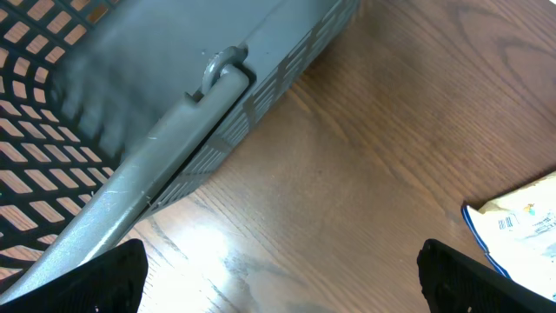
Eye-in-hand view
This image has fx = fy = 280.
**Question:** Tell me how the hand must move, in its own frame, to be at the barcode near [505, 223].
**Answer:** 275 millimeters to the right, 149 millimeters down, 200 millimeters forward

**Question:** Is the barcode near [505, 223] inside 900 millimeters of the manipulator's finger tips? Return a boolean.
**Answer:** True

